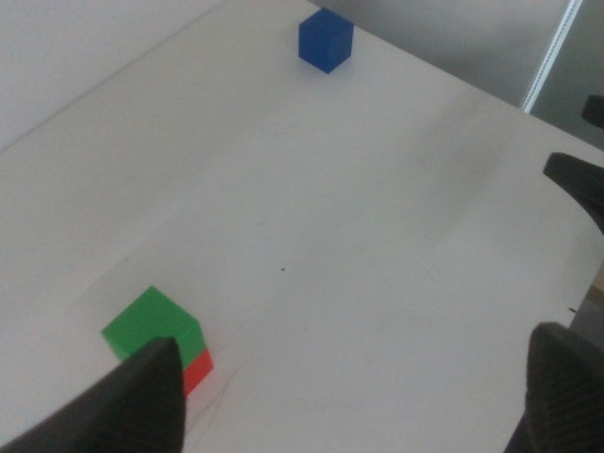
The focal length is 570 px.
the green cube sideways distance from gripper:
14.7 centimeters left
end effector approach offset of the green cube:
28.0 centimeters
